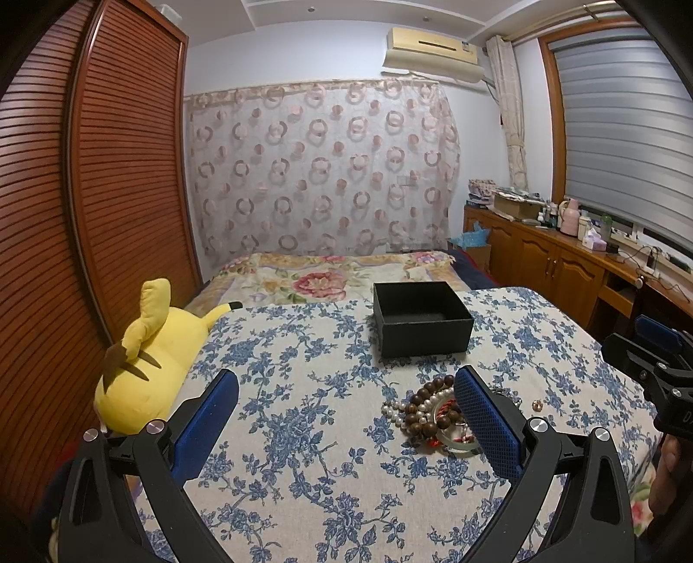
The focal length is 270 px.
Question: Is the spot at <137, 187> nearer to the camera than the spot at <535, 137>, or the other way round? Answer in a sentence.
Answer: The spot at <137, 187> sits closer.

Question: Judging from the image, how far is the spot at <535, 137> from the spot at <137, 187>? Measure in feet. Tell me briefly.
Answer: Approximately 8.6 ft.

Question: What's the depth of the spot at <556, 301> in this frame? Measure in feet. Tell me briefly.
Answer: 4.0 ft or so.

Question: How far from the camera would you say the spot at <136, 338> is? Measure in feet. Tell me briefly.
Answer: Depth: 1.4 ft.

